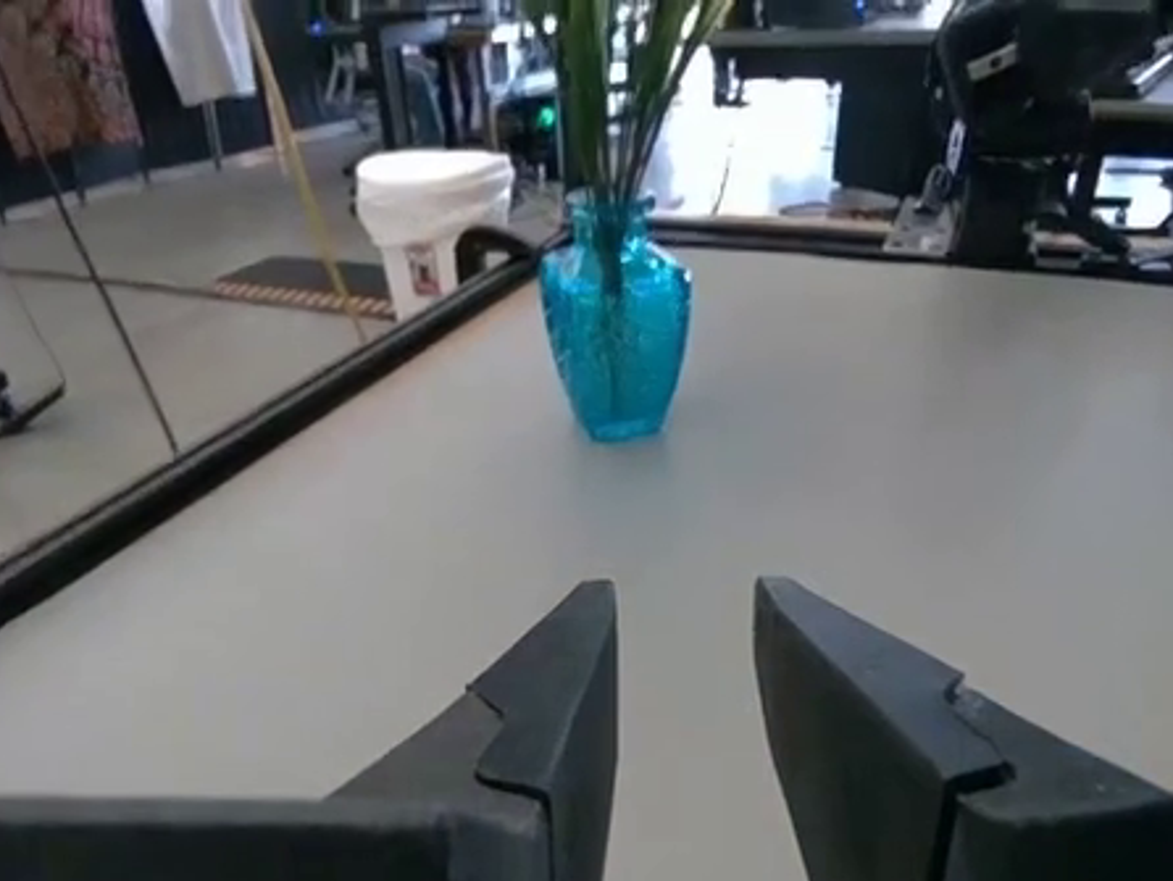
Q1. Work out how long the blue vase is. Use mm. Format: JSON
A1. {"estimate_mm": 125}

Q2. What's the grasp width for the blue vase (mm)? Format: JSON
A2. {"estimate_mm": 74}

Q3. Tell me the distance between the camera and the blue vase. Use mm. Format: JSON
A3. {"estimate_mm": 431}

